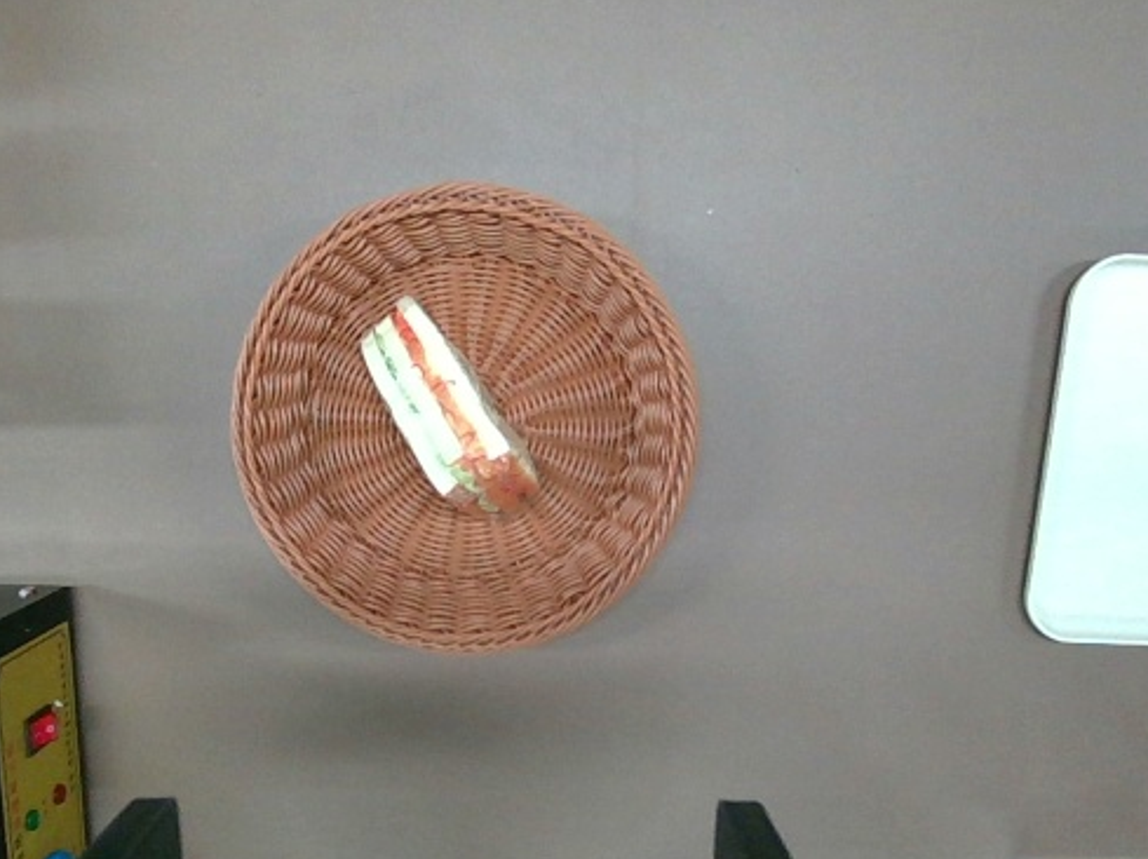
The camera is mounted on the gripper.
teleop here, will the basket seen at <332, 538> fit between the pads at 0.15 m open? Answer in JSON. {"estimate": false}
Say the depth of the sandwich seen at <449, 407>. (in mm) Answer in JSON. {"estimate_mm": 518}
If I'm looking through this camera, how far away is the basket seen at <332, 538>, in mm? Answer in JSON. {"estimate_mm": 614}
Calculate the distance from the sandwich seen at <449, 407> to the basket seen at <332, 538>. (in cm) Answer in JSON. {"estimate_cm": 15.0}
